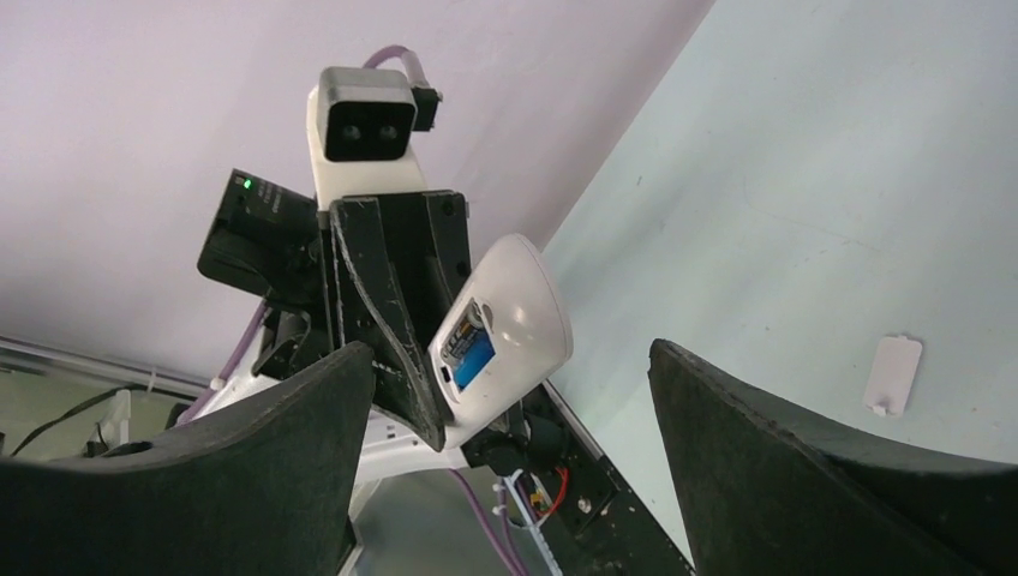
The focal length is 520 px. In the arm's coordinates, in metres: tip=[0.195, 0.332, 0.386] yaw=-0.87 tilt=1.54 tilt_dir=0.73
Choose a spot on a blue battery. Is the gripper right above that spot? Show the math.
Blue battery: at (478, 354)
Going straight down, the gripper lands at: (533, 359)
Error right in the image ~ -0.026 m
Error up in the image ~ 0.011 m
Image right, in the arm's axes = (cos(yaw), sin(yaw)) = (cos(-0.87), sin(-0.87)) = (0.645, -0.764)
Image up, in the arm's axes = (-sin(yaw), cos(yaw)) = (0.764, 0.645)
Move = error right * image right + error up * image up = -0.026 * (0.645, -0.764) + 0.011 * (0.764, 0.645) = (-0.008, 0.027) m
New position = tip + move = (0.195, 0.332) + (-0.008, 0.027) = (0.187, 0.359) m
Length of the move = sqrt((-0.008)**2 + 0.027**2) = 0.028 m
Lined up (within 0.02 m)? 0.028 >= 0.02, so no
